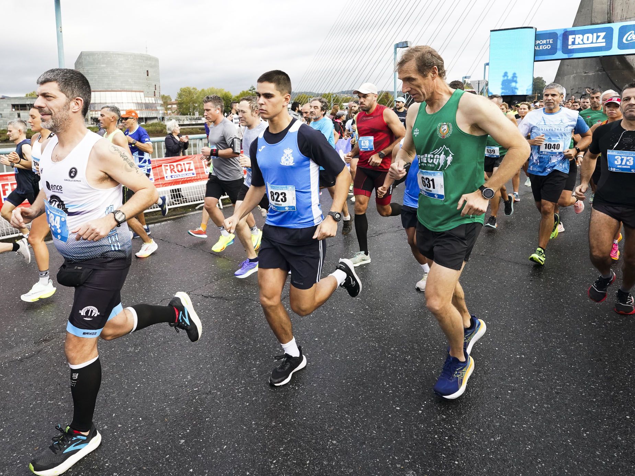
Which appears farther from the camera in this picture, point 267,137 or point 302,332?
point 302,332

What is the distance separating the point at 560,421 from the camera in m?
2.95

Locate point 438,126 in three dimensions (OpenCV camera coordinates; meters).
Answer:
(0.71, -0.67, 3.14)

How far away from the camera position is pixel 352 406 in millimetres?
3053

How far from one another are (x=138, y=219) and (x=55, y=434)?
13.7 ft

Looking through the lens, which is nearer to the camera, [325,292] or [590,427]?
[590,427]

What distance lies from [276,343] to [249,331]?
340mm

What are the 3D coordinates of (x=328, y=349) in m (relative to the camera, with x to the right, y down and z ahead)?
(0.08, 0.82, 3.83)

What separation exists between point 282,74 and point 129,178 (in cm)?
134

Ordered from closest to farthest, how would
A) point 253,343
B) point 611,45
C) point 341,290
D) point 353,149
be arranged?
point 253,343
point 341,290
point 353,149
point 611,45

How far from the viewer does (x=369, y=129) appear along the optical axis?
6.38 meters

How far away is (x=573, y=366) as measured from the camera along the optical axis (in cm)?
363

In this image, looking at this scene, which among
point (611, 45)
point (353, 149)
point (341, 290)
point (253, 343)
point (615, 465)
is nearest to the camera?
point (615, 465)

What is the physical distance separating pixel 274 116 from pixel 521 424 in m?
2.30

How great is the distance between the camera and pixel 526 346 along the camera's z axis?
3.92 meters

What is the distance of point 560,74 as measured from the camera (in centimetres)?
3530

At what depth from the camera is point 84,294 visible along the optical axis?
2556 mm

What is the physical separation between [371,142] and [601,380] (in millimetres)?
3733

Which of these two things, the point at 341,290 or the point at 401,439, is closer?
the point at 401,439

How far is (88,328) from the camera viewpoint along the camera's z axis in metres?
2.54

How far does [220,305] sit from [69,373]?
62.5 inches

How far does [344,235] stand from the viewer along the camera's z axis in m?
7.50

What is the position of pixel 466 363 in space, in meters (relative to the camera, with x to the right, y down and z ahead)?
(0.91, 0.77, 3.26)
